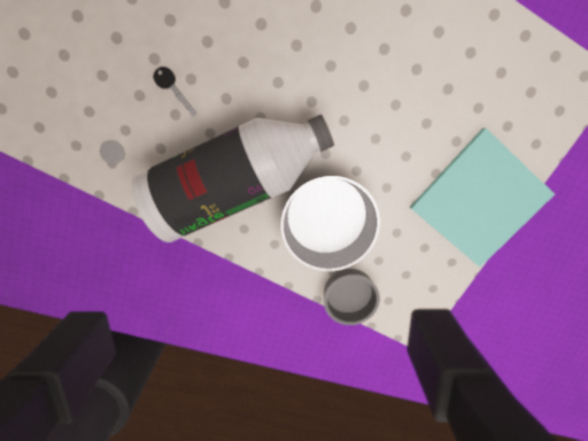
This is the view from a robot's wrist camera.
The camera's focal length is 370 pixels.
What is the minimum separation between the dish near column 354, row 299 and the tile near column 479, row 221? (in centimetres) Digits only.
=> 8
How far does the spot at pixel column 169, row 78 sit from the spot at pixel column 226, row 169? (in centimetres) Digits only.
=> 11
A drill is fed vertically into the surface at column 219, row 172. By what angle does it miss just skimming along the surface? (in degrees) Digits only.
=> 77
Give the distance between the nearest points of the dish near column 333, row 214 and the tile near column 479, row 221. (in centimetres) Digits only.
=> 4
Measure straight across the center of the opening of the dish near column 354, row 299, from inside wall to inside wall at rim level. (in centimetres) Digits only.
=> 5
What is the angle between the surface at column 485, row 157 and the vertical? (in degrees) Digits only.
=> 90
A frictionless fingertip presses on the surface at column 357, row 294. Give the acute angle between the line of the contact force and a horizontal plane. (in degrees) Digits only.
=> 90
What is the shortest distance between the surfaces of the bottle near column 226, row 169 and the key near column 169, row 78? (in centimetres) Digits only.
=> 3
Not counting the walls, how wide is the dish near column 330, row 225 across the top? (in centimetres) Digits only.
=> 9
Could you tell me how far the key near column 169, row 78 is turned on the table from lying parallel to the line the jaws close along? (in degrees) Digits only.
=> 62
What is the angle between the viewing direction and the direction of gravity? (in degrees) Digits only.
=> 17
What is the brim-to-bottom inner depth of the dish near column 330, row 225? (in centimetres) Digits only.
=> 3
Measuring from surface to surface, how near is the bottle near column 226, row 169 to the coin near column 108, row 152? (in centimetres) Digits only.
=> 3
